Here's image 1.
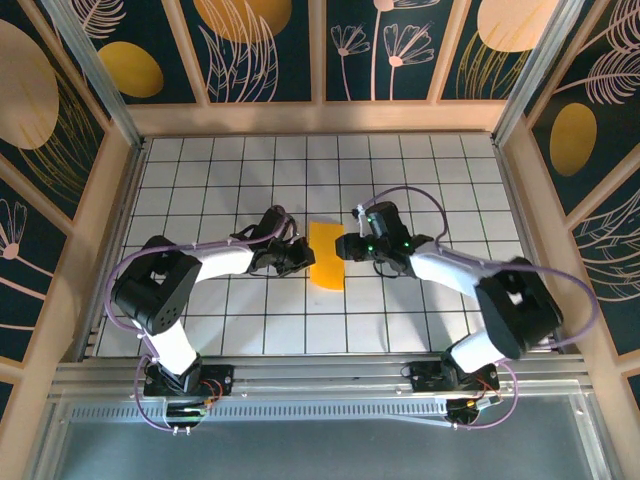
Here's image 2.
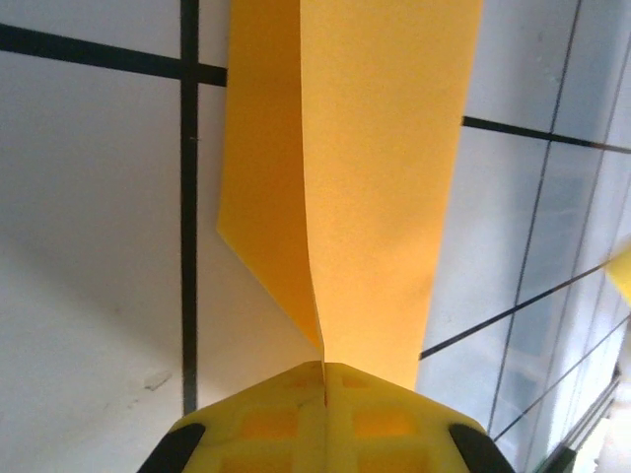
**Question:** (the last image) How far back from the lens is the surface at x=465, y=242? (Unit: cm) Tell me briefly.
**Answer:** Looks like 17.4 centimeters.

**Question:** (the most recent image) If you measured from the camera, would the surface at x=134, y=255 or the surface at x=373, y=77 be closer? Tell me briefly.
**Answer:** The nearer one is the surface at x=134, y=255.

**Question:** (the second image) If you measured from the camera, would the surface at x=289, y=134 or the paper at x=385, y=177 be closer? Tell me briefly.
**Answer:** The surface at x=289, y=134 sits closer.

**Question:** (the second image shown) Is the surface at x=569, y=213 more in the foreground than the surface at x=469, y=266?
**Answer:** No.

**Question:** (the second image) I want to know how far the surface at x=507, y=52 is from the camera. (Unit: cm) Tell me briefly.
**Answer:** It's about 15.9 centimeters away.

